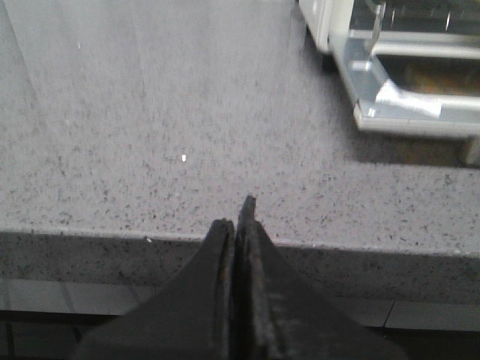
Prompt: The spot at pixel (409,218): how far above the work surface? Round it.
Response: About 0 inches.

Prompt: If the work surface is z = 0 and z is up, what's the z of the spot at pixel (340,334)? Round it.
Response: About 3 inches.

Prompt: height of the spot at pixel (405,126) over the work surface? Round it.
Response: About 1 inch.

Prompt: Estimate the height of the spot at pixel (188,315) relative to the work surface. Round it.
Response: About 3 inches.

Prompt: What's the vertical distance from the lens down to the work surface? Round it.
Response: About 5 inches.

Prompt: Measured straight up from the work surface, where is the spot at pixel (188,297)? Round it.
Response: About 3 inches.

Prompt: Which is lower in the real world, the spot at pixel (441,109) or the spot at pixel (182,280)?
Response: The spot at pixel (441,109).

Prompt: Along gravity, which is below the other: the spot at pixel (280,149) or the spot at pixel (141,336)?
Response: The spot at pixel (280,149).

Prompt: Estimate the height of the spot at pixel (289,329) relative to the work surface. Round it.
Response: About 3 inches.

